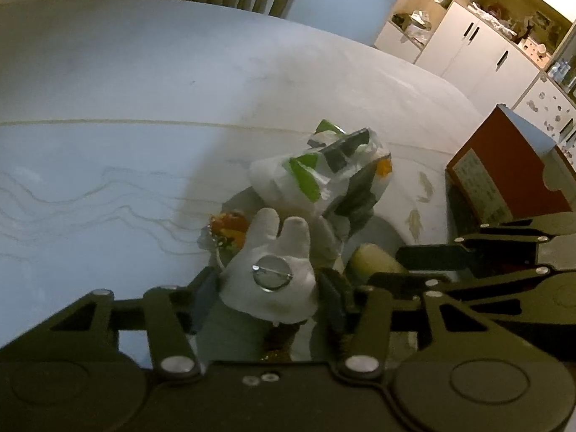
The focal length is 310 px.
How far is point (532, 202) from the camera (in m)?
0.240
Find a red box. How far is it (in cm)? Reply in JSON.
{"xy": [505, 171], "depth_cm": 27.1}
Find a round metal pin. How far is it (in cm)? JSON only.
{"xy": [269, 272], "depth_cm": 14.2}
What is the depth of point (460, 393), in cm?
4.4
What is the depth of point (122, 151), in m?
0.205
